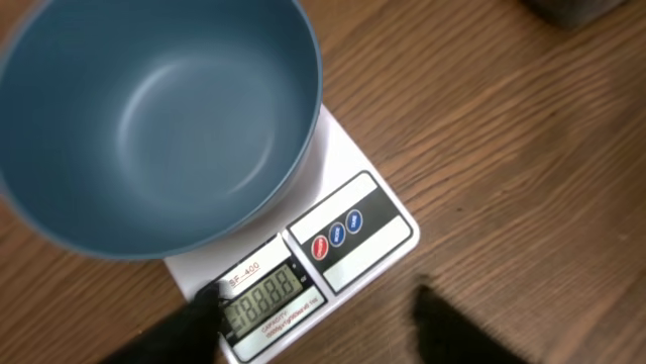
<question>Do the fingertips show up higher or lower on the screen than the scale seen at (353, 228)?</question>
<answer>lower</answer>
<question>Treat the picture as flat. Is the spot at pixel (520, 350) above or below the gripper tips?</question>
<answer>below</answer>
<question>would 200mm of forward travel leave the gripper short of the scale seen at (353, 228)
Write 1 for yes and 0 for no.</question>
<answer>0</answer>
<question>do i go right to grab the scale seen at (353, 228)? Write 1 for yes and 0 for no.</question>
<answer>1</answer>
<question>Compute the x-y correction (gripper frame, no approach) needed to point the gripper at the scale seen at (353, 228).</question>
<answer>right by 20mm, then down by 51mm</answer>
